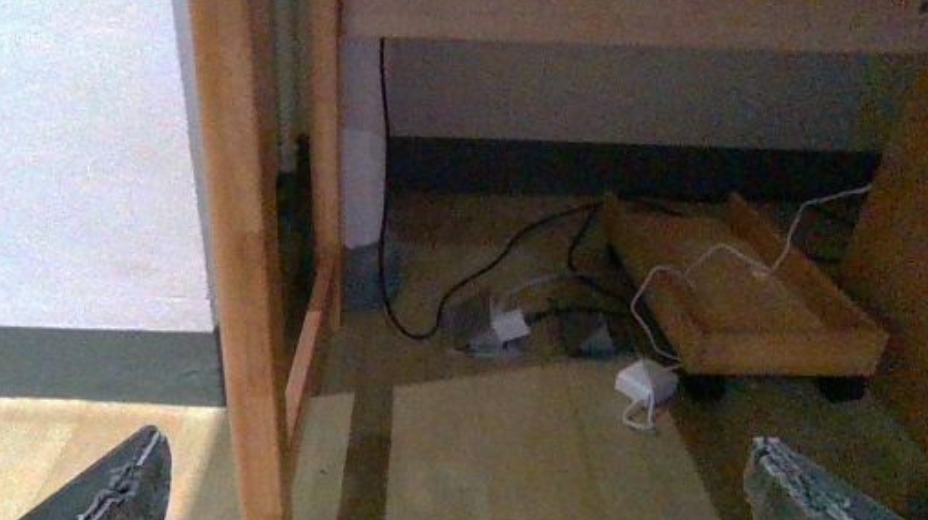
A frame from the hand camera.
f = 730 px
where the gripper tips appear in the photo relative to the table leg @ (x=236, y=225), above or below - Below.
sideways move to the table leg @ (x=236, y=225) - Left 11 centimeters.
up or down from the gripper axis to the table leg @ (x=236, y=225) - Down.
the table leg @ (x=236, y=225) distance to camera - 46 centimeters.
